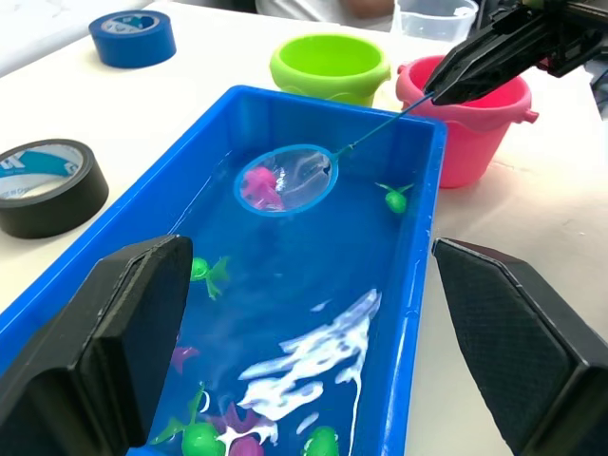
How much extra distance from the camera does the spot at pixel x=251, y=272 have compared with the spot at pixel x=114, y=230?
It's 2.0 inches farther away.
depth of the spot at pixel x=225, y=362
Maybe 9.3 inches.
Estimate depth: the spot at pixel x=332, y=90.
About 13.1 inches.
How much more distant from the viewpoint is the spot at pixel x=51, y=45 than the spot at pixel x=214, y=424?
Around 15.2 inches, I think.
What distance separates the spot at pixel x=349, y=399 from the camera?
Its depth is about 8.6 inches.
